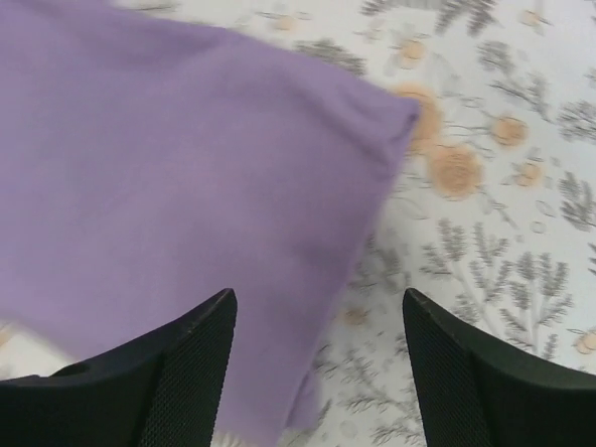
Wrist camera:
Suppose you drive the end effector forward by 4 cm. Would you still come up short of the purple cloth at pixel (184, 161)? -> Yes.
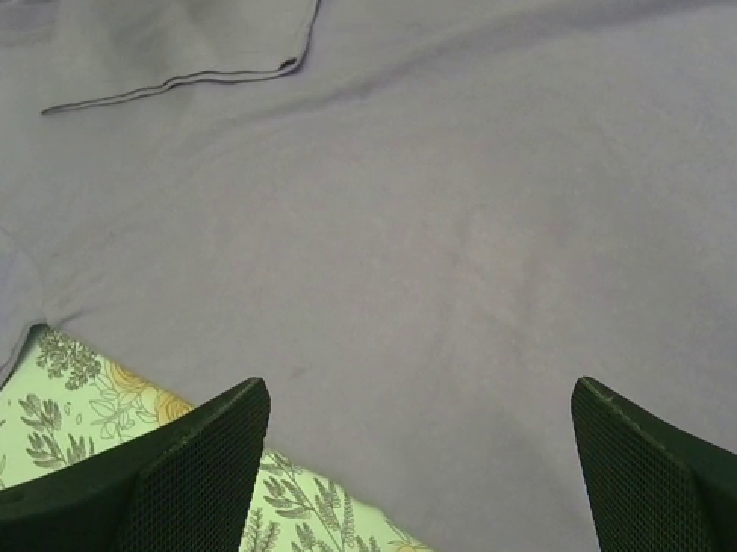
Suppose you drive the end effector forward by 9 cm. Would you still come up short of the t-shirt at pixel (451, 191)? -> Yes.
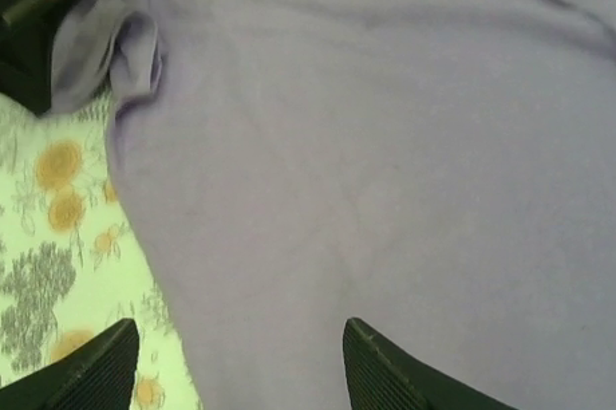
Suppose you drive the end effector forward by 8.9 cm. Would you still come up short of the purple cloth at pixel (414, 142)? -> Yes.
